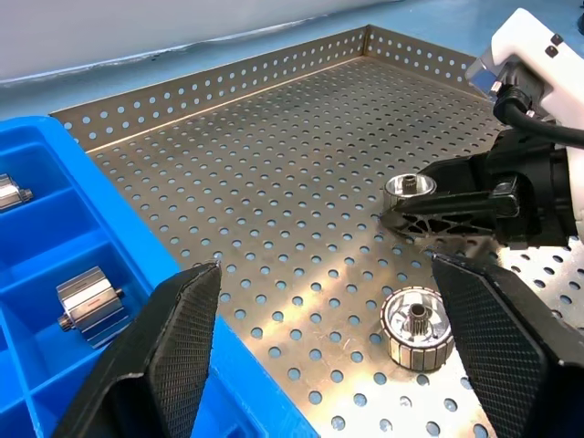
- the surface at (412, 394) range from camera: 17.1 centimeters
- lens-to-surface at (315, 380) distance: 17.4 centimeters
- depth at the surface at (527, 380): 6.4 centimeters
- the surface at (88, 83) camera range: 40.4 centimeters
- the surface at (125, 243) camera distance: 16.1 centimeters
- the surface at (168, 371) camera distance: 6.7 centimeters
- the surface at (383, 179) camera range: 29.3 centimeters
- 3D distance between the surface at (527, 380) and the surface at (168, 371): 6.6 centimeters
